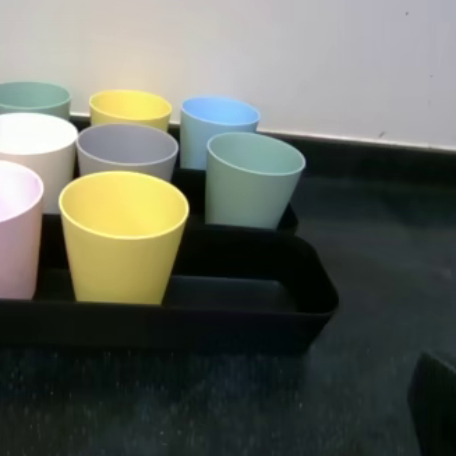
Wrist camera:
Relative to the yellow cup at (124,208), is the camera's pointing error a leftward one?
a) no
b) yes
a)
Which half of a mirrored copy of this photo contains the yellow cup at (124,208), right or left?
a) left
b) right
b)
